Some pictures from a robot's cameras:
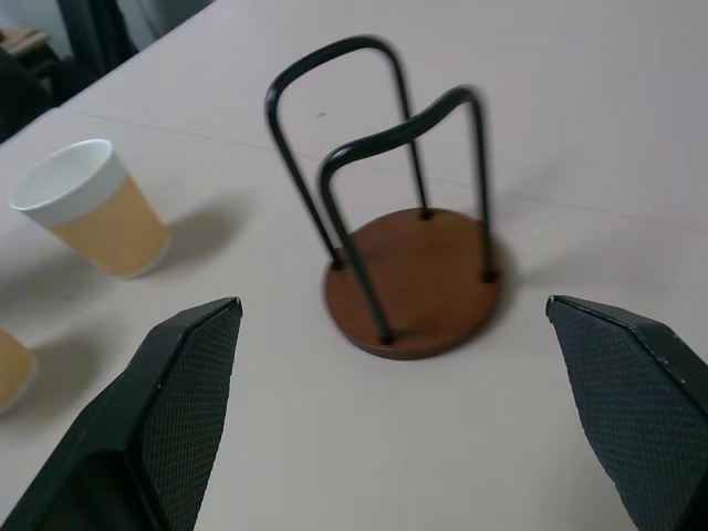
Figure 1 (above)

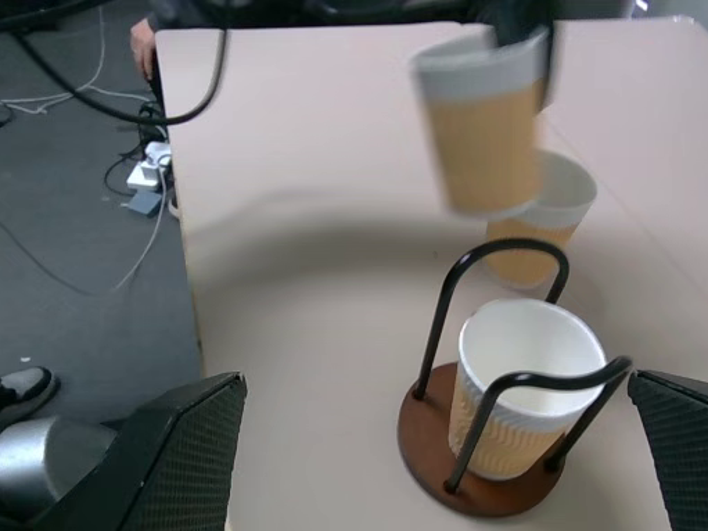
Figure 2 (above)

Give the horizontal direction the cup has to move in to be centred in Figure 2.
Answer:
left
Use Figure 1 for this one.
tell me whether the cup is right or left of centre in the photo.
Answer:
left
